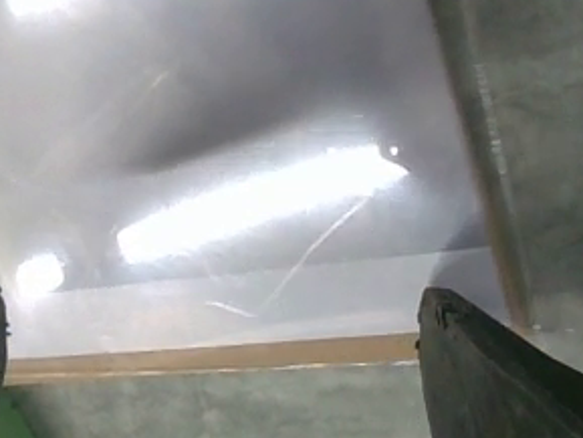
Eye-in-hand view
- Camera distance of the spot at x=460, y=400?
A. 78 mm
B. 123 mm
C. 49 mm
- B.
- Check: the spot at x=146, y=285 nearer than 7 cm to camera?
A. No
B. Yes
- A.
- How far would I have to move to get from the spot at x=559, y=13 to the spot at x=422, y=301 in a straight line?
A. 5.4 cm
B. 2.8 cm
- A.
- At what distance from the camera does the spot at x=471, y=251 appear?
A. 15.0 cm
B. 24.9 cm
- A.
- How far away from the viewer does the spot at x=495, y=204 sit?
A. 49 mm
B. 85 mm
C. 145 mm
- C.
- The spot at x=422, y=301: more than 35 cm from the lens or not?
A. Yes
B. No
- B.
